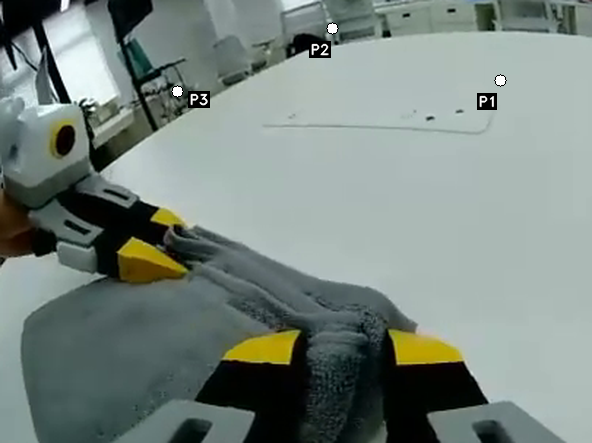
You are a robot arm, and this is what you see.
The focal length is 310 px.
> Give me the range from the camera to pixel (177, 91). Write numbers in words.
two hundred twenty-four centimetres
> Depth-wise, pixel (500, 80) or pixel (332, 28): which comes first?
pixel (500, 80)
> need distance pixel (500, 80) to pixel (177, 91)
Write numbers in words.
two hundred forty-six centimetres
